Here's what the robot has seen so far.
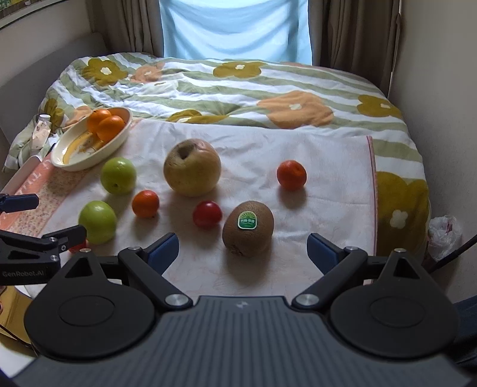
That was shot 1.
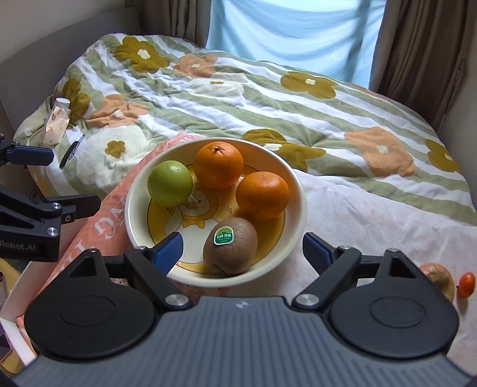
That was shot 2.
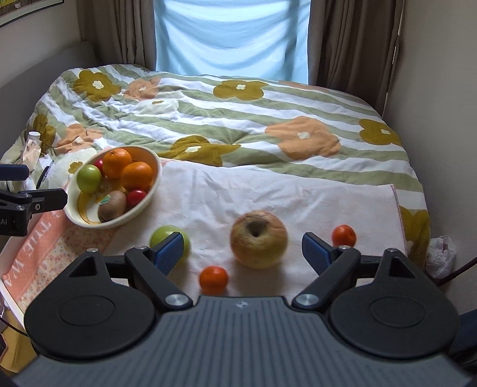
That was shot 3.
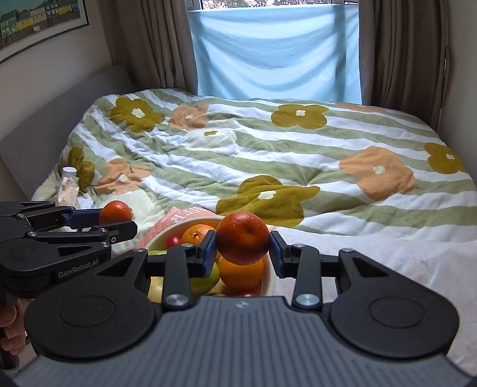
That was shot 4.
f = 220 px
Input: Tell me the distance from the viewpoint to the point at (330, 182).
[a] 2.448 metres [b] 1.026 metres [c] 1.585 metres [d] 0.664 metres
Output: [d] 0.664 metres
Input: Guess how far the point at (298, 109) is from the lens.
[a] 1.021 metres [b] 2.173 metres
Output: [a] 1.021 metres
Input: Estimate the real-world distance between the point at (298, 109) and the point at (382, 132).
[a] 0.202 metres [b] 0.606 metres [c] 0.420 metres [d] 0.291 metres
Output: [c] 0.420 metres
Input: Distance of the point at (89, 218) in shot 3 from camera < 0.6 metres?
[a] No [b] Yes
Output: [b] Yes
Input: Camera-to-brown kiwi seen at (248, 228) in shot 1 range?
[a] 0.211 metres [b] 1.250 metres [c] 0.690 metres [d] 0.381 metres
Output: [a] 0.211 metres
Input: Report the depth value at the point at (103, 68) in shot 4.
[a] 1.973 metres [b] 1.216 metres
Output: [b] 1.216 metres
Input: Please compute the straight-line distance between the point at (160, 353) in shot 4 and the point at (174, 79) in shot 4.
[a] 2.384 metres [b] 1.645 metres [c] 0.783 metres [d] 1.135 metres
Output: [b] 1.645 metres
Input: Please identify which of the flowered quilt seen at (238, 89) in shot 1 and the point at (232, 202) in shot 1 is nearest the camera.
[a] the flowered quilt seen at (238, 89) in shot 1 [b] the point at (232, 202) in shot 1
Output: [b] the point at (232, 202) in shot 1
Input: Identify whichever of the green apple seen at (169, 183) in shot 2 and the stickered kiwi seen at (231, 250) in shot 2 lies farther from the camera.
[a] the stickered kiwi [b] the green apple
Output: [b] the green apple
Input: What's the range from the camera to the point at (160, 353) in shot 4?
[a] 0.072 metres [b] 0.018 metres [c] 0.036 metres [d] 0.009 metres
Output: [c] 0.036 metres
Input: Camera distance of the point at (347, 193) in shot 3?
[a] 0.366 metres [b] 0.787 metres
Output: [a] 0.366 metres
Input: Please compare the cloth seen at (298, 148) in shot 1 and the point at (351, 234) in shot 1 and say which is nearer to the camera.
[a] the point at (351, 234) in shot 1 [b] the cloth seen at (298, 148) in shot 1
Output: [a] the point at (351, 234) in shot 1
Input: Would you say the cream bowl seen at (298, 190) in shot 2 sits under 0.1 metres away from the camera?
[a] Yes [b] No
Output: [b] No
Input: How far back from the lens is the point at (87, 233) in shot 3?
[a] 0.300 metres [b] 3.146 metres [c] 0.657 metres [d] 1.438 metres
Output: [a] 0.300 metres
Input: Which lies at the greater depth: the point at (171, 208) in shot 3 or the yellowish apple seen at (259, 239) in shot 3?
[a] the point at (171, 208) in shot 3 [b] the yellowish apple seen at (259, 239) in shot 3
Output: [a] the point at (171, 208) in shot 3
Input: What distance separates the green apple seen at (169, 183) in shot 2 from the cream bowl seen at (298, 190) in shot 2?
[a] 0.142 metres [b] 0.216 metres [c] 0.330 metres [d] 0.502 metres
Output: [a] 0.142 metres
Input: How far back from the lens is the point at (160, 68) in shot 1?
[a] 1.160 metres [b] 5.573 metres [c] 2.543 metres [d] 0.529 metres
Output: [a] 1.160 metres
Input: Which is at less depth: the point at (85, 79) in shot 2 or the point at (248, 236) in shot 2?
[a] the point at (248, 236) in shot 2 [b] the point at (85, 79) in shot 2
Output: [a] the point at (248, 236) in shot 2
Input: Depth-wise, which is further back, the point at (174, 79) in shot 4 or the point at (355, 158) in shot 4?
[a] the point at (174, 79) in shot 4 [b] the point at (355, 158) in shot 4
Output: [a] the point at (174, 79) in shot 4
